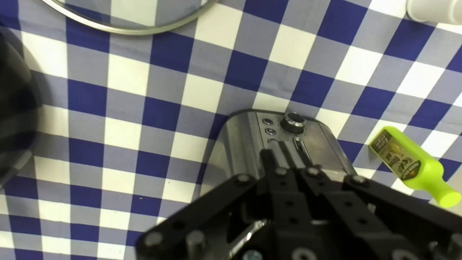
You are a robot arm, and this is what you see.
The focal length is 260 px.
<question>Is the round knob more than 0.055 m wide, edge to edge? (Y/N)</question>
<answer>N</answer>
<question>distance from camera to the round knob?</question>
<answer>0.29 m</answer>
